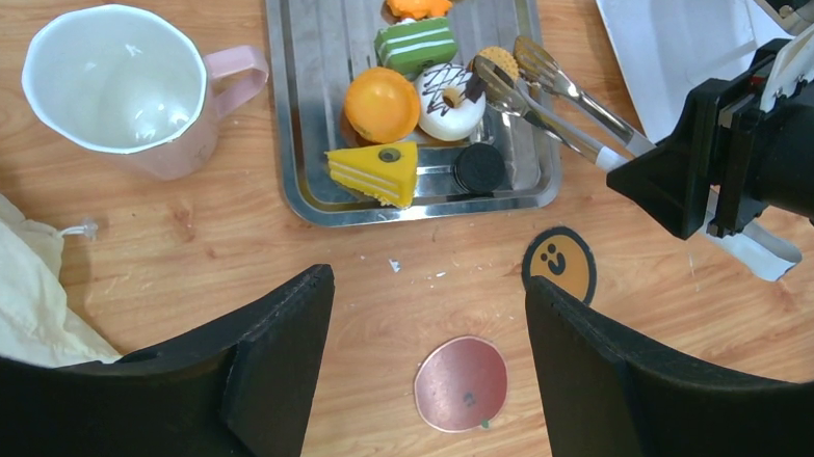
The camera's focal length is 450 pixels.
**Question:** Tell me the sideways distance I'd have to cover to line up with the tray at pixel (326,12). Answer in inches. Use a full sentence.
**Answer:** Measured sideways from the fingers, the position of the tray at pixel (326,12) is 3.8 in to the left.

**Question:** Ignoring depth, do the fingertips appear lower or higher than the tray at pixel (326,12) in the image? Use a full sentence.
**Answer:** The fingertips are lower in the image.

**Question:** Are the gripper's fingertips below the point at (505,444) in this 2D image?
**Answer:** No.

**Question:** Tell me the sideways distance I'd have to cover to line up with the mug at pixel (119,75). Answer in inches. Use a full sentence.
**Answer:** Measured sideways from the fingers, the position of the mug at pixel (119,75) is 8.1 in to the left.

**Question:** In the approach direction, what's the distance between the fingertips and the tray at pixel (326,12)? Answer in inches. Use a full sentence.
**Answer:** Ignoring sideways offset, the tray at pixel (326,12) is ahead of the fingertips along the approach axis by 12.2 in.

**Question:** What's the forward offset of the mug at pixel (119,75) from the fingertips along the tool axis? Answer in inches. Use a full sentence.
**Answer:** The fingertips would draw even with the mug at pixel (119,75) after a forward move of 6.9 in.

